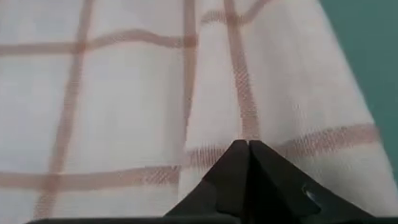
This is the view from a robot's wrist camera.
The vector from the checked cloth at pixel x=103, y=71 to point x=68, y=175 has a length of 4.8 cm.
The estimated depth of point x=296, y=108 from the camera is 10.6 cm.
In the comparison between point x=203, y=189 and point x=68, y=175, the closer to the camera is point x=203, y=189.
Weighing the checked cloth at pixel x=103, y=71 against point x=170, y=157 for camera distance, the nearer is point x=170, y=157.
